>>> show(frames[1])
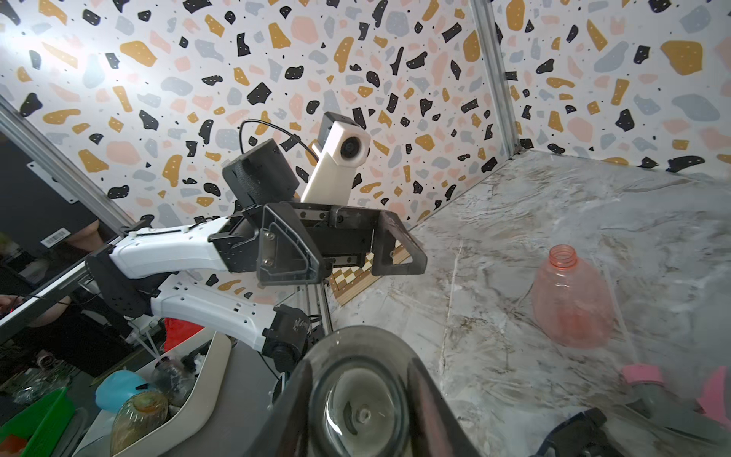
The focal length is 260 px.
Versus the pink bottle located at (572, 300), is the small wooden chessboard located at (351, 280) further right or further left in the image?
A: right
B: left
B
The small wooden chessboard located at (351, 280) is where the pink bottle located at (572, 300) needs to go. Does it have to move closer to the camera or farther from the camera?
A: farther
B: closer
A
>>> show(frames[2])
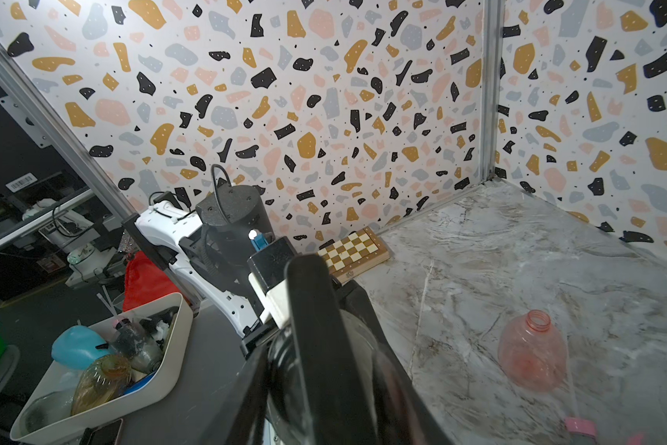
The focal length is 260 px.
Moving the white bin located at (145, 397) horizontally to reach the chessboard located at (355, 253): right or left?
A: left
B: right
B
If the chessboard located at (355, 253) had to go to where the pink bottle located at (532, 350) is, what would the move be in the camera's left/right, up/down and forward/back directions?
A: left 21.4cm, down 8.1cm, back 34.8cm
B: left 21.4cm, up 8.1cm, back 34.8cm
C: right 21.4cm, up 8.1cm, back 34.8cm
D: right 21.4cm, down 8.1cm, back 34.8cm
D
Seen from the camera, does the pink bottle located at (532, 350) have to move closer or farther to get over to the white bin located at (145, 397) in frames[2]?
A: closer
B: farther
B
